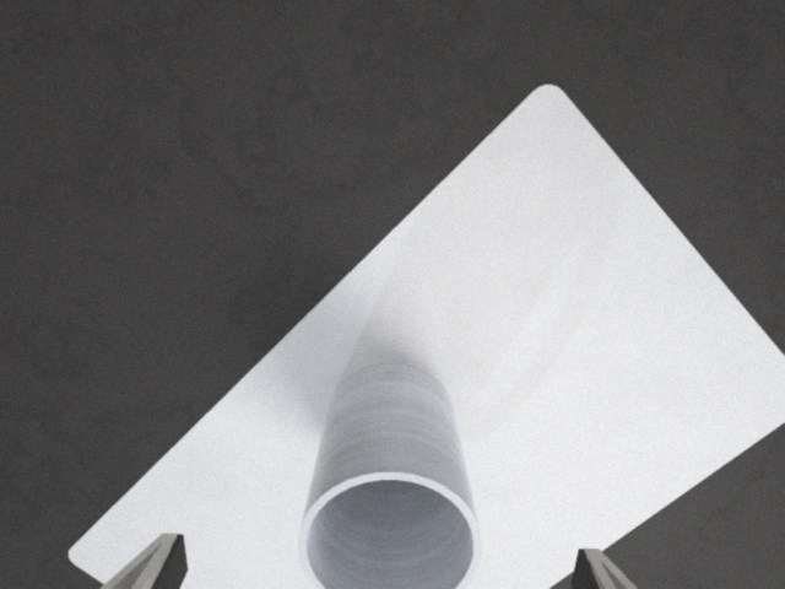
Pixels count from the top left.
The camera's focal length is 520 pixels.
Range to the mug? No need to be exact.
Answer: About 24 cm from the camera.
gripper to pixel (537, 331): go left or go right?
Answer: Right, I think.
Before grasping pixel (97, 177), what lateral and vertical alignment move is needed? No need to be exact.
Answer: The offset is 13 cm to the left and 4 cm up.
How far in the gripper's pointing direction does pixel (537, 331) lie beyond the fingertips? No need to be exact.
Answer: It's 16 cm.
